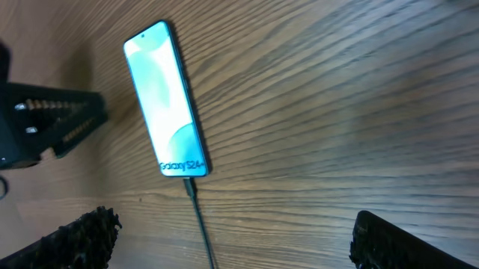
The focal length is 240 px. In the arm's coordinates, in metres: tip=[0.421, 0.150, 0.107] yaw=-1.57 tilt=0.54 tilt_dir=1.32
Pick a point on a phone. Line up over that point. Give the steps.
Phone: pixel (152, 51)
Spot straight below the gripper: (312, 141)
Offset right in the image ≈ -0.162 m
Offset up in the image ≈ 0.068 m
Image right, in the arm's axes = (cos(yaw), sin(yaw)) = (cos(-1.57), sin(-1.57)) = (0.001, -1.000)
Image up, in the arm's axes = (-sin(yaw), cos(yaw)) = (1.000, 0.001)
Move = offset right * image right + offset up * image up = -0.162 * (0.001, -1.000) + 0.068 * (1.000, 0.001) = (0.068, 0.162) m
New position = tip + move = (0.421, 0.150) + (0.068, 0.162) = (0.489, 0.312) m
Distance to move = sqrt(0.068^2 + 0.162^2) = 0.176 m
Lined up before moving (within 0.02 m)? 0.176 >= 0.02, so no
